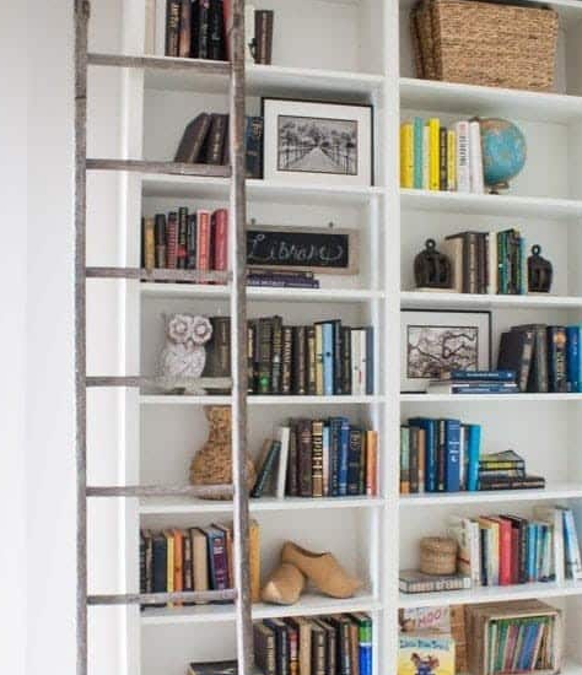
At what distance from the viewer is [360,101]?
9.85 ft

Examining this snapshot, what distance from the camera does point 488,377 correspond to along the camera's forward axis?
117 inches

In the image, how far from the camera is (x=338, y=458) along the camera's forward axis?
2.84 m

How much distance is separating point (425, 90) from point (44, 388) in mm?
1470

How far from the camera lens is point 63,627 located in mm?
2737

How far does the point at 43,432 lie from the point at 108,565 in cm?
44

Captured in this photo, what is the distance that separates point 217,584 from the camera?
8.85ft

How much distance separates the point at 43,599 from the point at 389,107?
178 cm

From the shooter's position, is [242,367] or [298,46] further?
[298,46]

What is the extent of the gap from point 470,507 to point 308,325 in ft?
2.83

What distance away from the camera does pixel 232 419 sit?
256 cm

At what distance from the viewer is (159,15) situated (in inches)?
106

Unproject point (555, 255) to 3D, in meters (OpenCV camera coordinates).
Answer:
(0.92, -0.28, 3.29)

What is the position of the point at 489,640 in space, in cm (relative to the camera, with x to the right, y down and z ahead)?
(63, 96, 298)

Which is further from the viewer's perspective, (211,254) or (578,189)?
(578,189)

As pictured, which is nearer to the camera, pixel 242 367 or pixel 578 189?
pixel 242 367

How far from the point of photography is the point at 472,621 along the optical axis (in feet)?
9.99

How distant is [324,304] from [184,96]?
2.57 ft

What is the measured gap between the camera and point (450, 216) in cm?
318

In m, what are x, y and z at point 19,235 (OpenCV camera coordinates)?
(-0.79, -0.30, 2.72)

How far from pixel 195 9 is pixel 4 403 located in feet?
4.14
